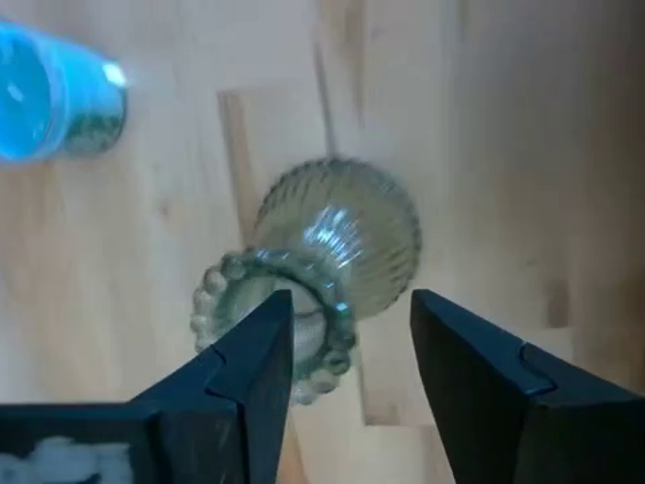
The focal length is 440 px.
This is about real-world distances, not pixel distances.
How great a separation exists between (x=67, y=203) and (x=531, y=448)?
21.5 centimetres

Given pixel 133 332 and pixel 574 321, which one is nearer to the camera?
pixel 574 321

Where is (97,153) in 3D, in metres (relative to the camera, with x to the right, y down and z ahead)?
(-0.101, -0.039, 0.193)

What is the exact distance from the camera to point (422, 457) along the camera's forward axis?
0.198 metres

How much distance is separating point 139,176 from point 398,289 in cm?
12.4

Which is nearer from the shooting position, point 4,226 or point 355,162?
point 355,162

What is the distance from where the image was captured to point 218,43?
0.576 ft

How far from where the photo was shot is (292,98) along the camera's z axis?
175 mm

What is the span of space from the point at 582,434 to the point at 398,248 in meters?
0.118

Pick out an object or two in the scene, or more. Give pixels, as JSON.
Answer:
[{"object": "grey-green glass candle stick holder", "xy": [343, 242]}]

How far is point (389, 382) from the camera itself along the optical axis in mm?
193

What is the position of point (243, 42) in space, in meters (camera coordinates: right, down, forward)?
(-0.031, -0.080, 0.174)

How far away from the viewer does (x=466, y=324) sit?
8.4cm

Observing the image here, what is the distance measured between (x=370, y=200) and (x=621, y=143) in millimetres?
91

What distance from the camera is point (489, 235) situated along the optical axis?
171mm

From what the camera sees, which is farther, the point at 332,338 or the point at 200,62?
the point at 200,62

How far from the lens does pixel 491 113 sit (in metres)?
0.161

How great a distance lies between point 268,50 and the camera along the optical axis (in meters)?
0.172
